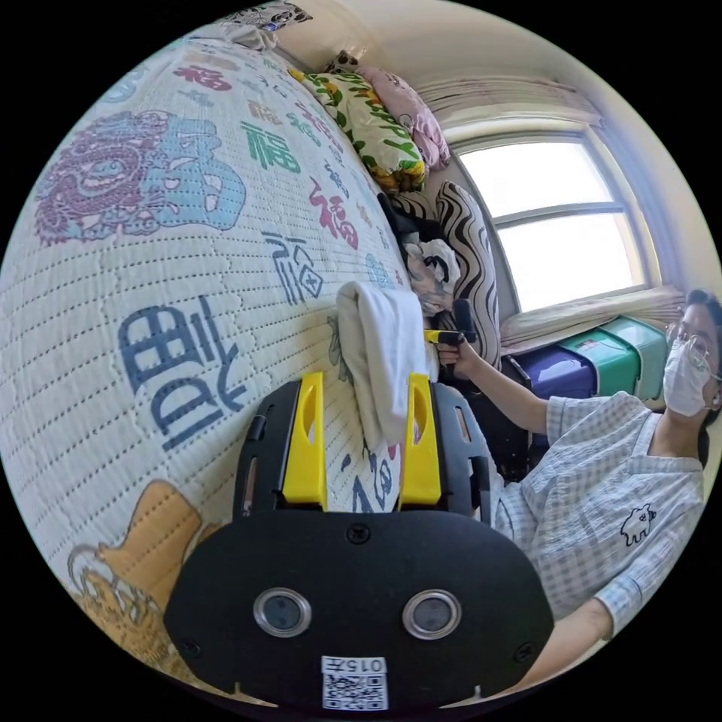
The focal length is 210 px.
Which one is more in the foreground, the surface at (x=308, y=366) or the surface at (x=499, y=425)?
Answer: the surface at (x=308, y=366)
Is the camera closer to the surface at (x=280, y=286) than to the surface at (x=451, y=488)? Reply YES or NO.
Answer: NO
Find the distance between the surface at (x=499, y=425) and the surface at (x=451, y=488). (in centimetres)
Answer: 97 centimeters
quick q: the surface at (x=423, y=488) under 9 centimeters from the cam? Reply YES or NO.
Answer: YES
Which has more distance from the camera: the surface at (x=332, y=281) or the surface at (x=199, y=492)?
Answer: the surface at (x=332, y=281)
